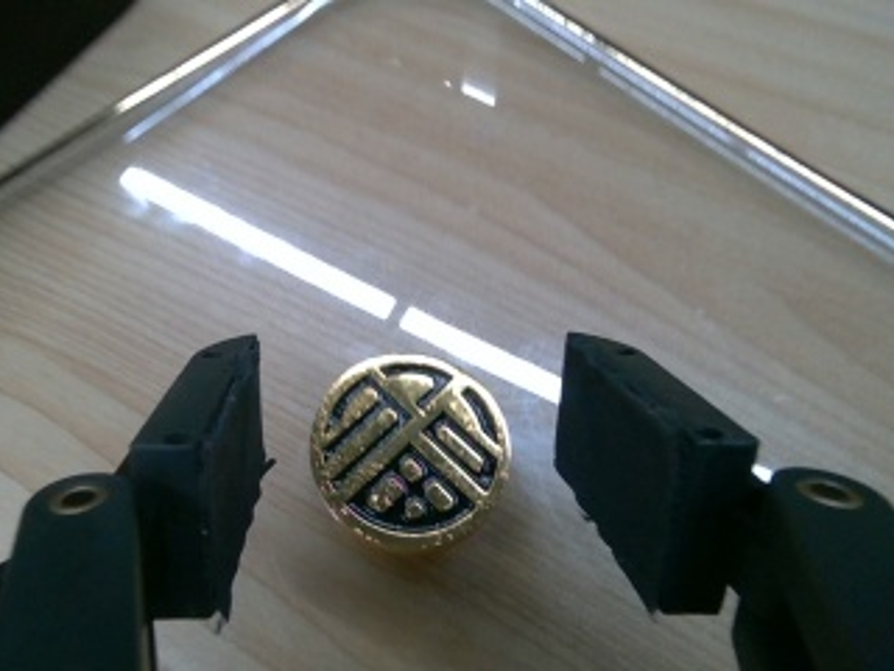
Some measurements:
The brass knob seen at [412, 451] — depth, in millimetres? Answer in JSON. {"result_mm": 118}
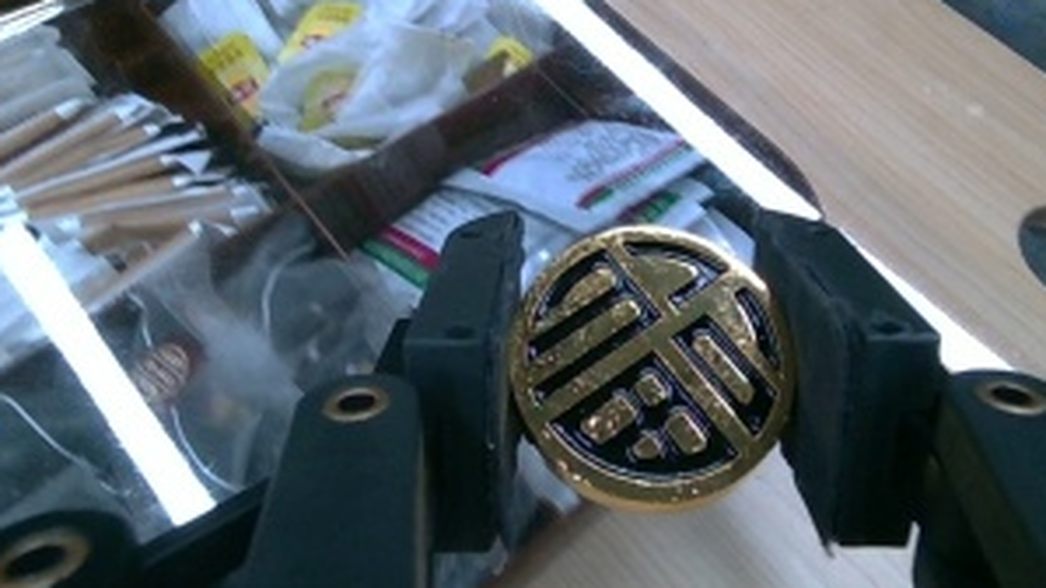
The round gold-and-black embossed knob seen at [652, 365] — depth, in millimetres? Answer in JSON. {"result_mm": 88}
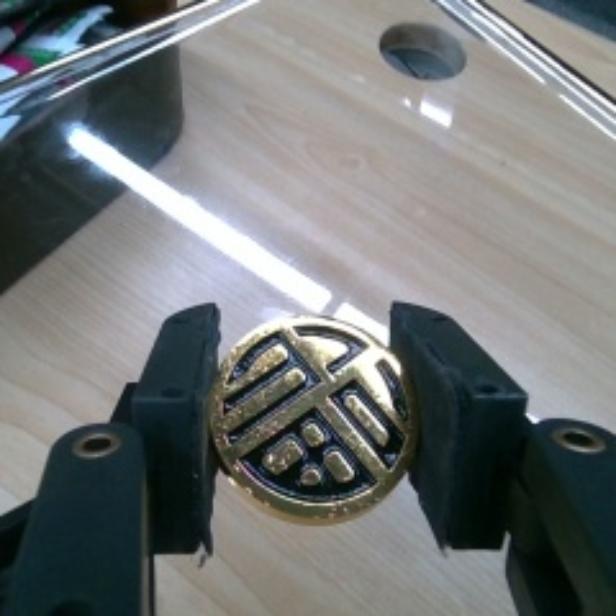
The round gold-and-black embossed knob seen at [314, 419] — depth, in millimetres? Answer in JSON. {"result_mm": 87}
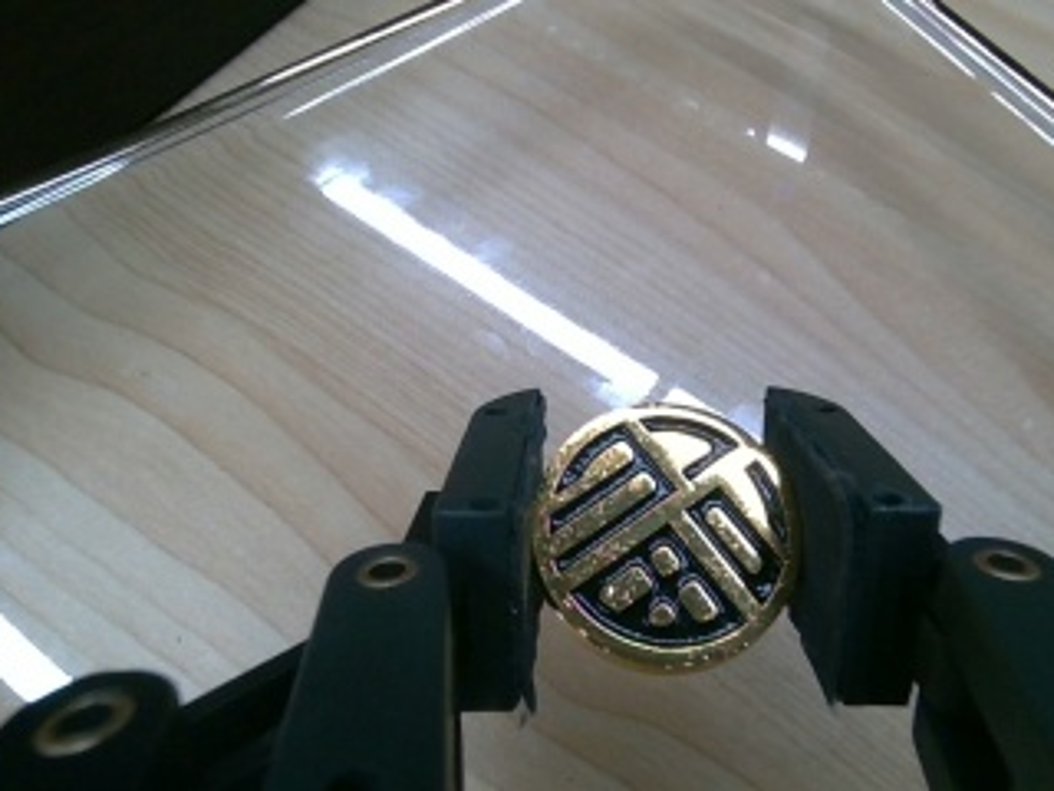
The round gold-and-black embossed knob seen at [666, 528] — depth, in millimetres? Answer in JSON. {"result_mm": 87}
